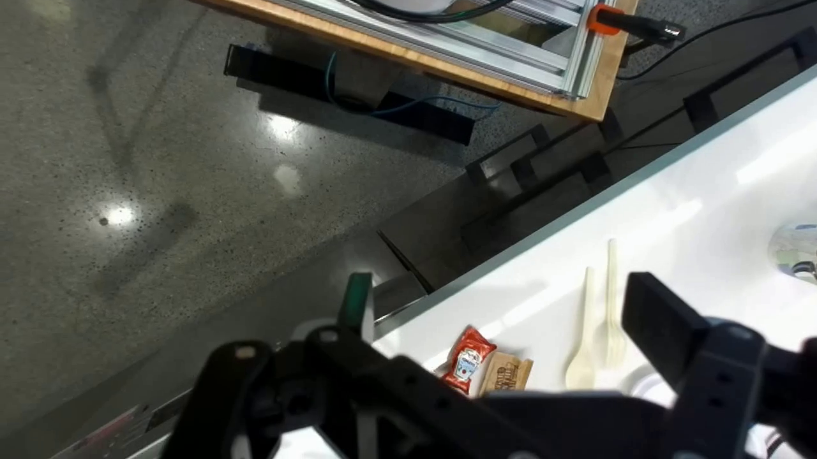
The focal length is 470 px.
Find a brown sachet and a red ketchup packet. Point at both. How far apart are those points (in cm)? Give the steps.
Brown sachet: pixel (509, 368), depth ≈ 51.2 cm
Red ketchup packet: pixel (472, 348), depth ≈ 50.3 cm
Gap across the image ≈ 4.8 cm
Depth gap = 51.2 - 50.3 = 0.9 cm
Distance = √(gap across the image² + depth gap²) = √(4.8² + 0.9²) = 4.9 cm
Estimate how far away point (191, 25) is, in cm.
123.2
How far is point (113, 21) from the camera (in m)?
1.21
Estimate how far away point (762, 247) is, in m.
0.55
